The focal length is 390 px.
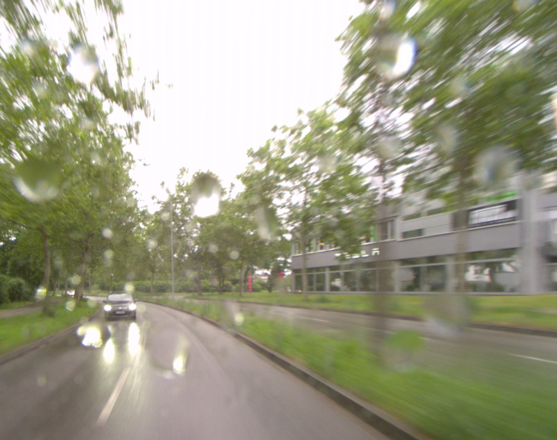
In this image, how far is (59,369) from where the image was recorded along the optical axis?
7330 mm

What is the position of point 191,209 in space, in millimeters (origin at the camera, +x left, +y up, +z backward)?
(12940, 1678, -55903)

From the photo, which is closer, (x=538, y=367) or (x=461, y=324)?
(x=538, y=367)

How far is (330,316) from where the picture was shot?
20.9 metres

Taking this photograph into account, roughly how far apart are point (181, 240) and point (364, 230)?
102ft

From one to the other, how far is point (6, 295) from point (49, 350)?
85.4 feet

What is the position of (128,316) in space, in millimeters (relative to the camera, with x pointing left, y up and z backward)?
(8270, -5094, -19540)

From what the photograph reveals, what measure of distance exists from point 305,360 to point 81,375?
14.9 feet

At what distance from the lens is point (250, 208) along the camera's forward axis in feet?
104

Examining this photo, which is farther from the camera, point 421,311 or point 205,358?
point 421,311

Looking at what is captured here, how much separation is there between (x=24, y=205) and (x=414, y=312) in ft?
58.3

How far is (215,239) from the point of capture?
4336cm

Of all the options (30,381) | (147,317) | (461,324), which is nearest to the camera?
(30,381)

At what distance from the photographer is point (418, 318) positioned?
17243 millimetres

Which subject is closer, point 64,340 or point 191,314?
point 64,340

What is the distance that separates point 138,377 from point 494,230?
93.7ft

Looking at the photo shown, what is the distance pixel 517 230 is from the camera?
2896 centimetres

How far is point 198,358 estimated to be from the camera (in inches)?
344

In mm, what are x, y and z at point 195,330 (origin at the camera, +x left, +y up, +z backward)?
(3362, -4330, -14768)

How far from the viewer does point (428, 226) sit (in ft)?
115

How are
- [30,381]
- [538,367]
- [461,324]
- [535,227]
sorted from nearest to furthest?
[30,381] → [538,367] → [461,324] → [535,227]

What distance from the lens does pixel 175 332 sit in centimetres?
1418

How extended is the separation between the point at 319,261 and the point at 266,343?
38.1 metres
